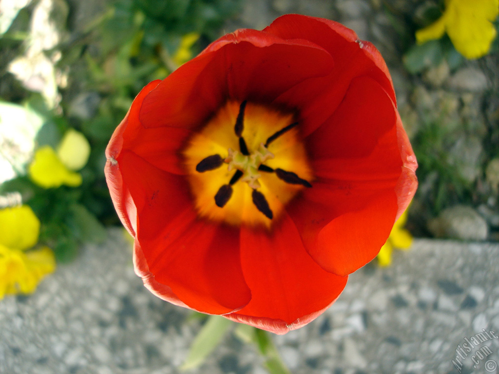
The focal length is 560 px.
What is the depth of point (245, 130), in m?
0.144
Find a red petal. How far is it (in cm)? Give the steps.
Position in the image: (355, 180)
Edges: (335, 272), (376, 83)
Size in pixels = sqrt((376 - 335)**2 + (272 - 83)**2) = 193 px
True size ~ 4.4 cm
Depth = focal length * true size / size in pixels = 560 * 4.4 / 193 = 12.8 cm
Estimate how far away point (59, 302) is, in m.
0.192
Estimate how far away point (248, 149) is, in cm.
14.5
